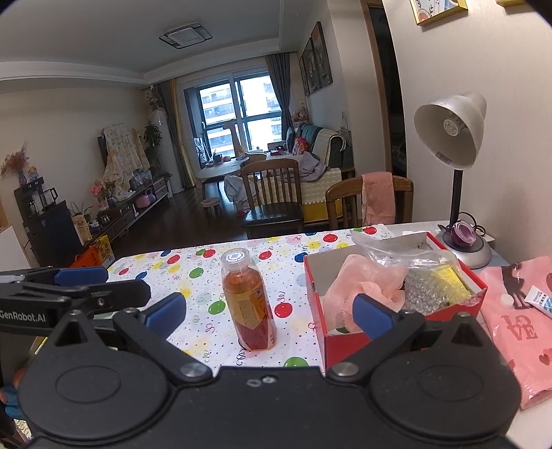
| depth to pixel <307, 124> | 3.892 m |
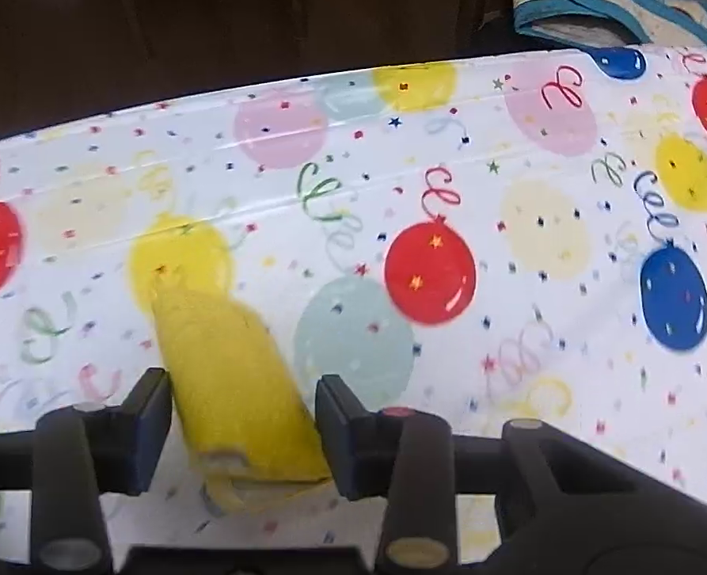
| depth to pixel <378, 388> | 0.192 m |
